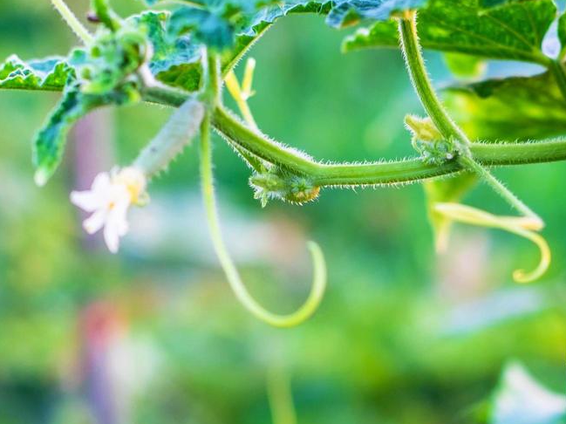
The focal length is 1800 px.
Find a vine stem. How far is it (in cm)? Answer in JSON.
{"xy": [385, 167], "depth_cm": 44.0}
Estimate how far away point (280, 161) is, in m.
0.434
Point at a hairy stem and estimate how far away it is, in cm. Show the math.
Location: (425, 79)
Edges: (400, 19), (455, 142)
Span in the image = √((455 - 400)² + (142 - 19)²) = 135 px
Real span ≈ 3.3 cm
Depth = focal length · real span / span in the image = 1800 · 3.3 / 135 = 44.0 cm
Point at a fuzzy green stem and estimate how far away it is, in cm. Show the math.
Location: (218, 229)
Edges: (205, 55), (287, 327)
Span in the image = √((287 - 205)² + (327 - 55)²) = 284 px
Real span ≈ 7.1 cm
Depth = focal length · real span / span in the image = 1800 · 7.1 / 284 = 45.0 cm
